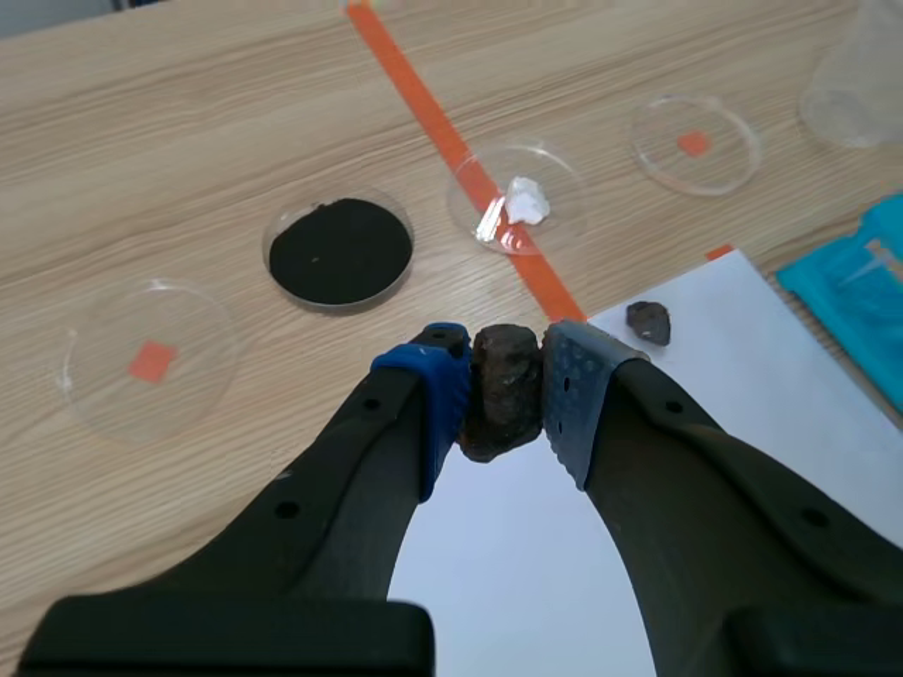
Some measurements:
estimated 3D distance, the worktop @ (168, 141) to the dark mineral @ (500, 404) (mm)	336
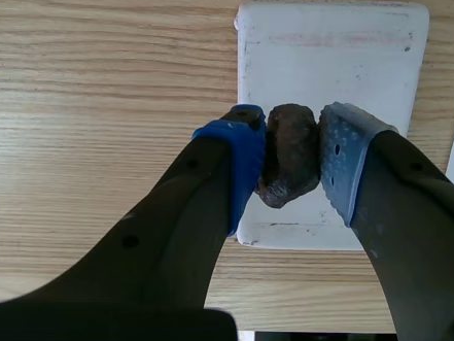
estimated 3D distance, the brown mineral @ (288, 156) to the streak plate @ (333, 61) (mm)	34
